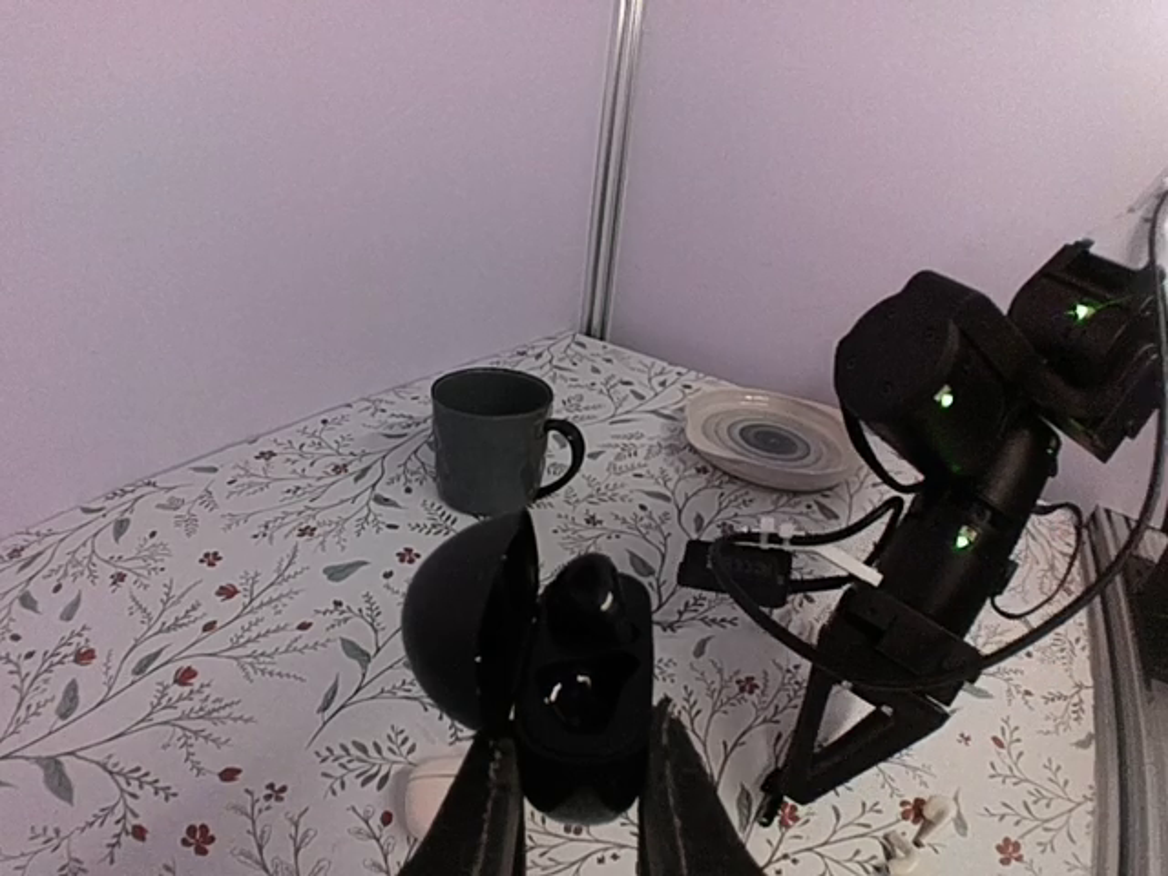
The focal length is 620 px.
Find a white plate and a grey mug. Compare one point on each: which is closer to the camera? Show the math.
White plate: pixel (780, 442), depth ≈ 60.6 cm
Grey mug: pixel (488, 427), depth ≈ 41.9 cm
Comparison: 41.9 < 60.6
Closer: grey mug
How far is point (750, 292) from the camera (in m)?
0.76
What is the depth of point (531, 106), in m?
0.67
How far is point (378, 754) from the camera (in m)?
0.27
